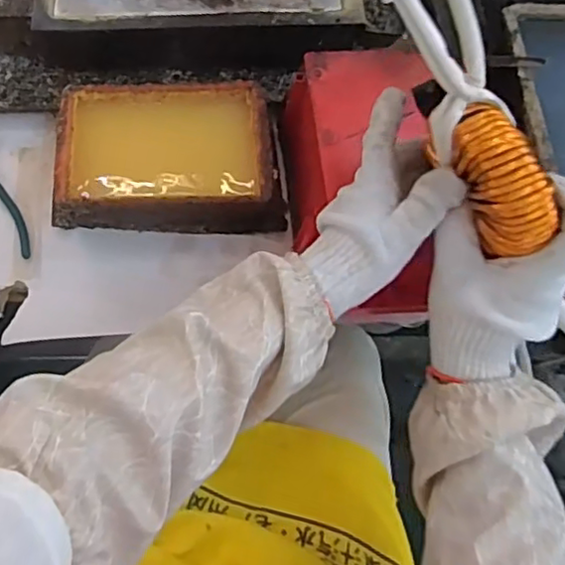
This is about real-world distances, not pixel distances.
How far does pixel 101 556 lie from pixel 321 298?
201 mm

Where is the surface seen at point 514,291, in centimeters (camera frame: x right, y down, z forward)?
(14.0, -0.1, 43.2)

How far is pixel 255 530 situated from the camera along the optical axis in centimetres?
55.7

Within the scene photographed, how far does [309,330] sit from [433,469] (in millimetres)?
117

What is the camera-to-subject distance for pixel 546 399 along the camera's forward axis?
445 mm

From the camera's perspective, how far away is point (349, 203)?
464mm

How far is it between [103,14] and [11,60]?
0.141 m

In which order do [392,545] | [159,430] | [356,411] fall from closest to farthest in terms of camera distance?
[159,430]
[392,545]
[356,411]

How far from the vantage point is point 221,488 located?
1.966ft

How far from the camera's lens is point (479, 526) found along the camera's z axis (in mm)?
428

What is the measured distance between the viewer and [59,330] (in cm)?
57.0

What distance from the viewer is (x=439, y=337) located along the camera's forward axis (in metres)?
0.460

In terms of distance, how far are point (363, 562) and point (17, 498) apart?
34.2 cm

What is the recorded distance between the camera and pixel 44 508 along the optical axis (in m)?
0.311

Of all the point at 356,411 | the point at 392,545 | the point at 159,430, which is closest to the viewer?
the point at 159,430

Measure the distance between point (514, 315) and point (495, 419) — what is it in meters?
0.065

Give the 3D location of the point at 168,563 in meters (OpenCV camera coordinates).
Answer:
(-0.095, 0.211, 0.524)

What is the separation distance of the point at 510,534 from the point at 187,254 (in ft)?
1.084

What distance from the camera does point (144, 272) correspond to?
60.1 centimetres

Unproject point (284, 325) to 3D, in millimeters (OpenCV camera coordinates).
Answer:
(-3, 23, 421)

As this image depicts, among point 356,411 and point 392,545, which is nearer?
point 392,545

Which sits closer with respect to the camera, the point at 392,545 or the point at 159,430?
the point at 159,430
